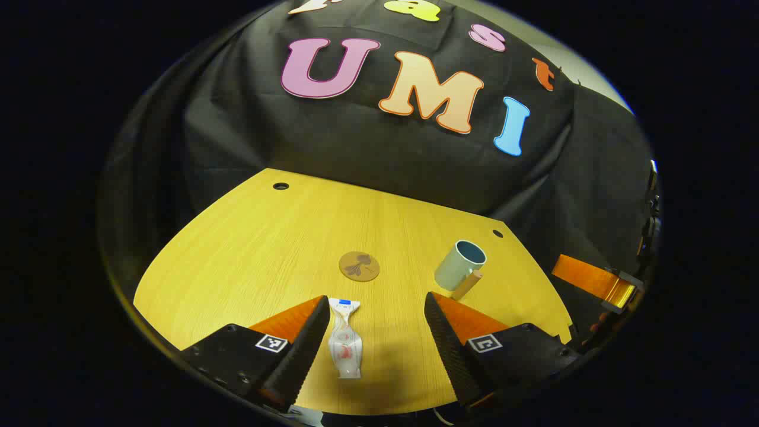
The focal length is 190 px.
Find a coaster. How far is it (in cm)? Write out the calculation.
Pixel: (359, 267)
Endpoints: (339, 266), (379, 266)
Apparent size = 379 - 339 = 40 px
Real size: about 8.2 cm
Distance = focal length * real size / apparent size = 190 * 8.2 / 40 = 38.9 cm
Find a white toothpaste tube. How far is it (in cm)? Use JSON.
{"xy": [346, 344], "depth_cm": 20.2}
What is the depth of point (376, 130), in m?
0.582
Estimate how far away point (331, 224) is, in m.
0.472
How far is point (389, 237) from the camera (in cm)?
49.3
